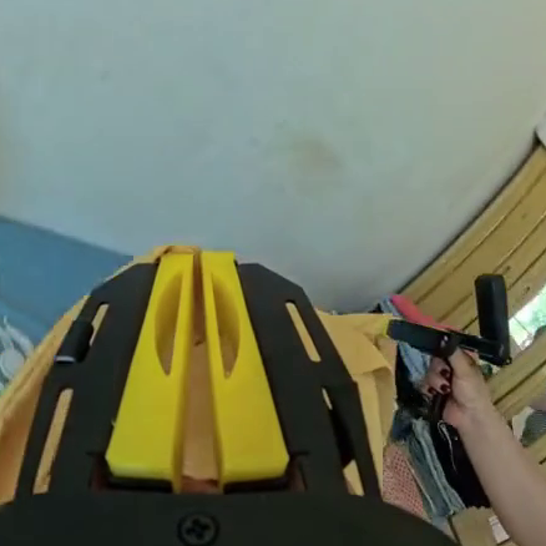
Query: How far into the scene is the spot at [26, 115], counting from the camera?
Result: I'd say 52.8 centimeters.
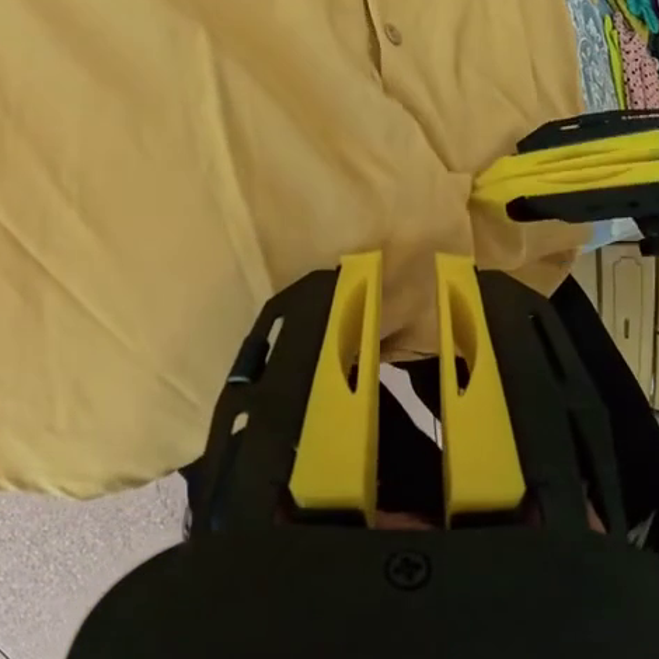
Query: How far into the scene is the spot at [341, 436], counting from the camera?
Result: I'd say 7.6 centimeters.
